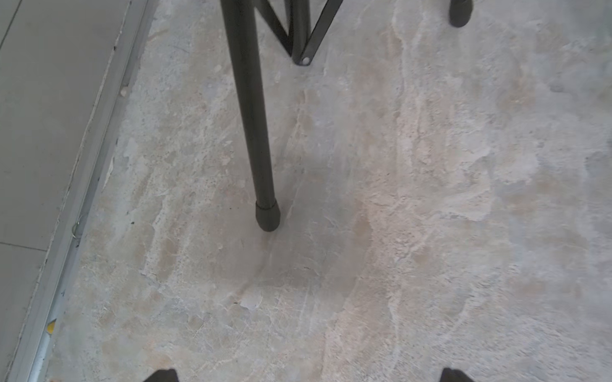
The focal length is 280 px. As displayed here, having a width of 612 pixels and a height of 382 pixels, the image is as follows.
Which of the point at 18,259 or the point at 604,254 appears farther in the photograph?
the point at 18,259

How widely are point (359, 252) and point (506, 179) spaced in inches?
4.79

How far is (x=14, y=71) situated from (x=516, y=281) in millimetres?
417

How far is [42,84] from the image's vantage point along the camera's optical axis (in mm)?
258

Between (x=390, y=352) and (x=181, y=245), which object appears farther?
(x=181, y=245)

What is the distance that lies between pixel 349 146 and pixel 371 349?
0.14m

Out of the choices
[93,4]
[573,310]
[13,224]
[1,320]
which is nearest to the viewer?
[573,310]

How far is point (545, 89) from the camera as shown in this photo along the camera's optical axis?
8.88 inches

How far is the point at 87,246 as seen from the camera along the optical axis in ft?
0.73

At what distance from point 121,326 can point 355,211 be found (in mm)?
187

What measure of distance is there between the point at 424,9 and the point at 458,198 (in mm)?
166

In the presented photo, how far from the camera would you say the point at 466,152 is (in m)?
0.22

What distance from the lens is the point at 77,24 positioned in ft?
0.92

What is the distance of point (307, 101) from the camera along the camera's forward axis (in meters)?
0.24

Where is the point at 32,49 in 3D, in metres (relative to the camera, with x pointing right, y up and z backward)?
(-0.231, 0.112, -0.254)

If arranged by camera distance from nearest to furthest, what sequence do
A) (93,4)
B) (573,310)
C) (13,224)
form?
(573,310) → (13,224) → (93,4)

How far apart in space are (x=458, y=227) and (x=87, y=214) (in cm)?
28.9

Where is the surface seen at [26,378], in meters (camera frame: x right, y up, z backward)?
(-0.200, -0.126, -0.199)

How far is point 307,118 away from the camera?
237 millimetres

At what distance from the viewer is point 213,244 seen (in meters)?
0.21

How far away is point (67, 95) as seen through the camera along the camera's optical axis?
265 mm

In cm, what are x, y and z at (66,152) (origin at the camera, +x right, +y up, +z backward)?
(-21.2, 3.1, -26.0)
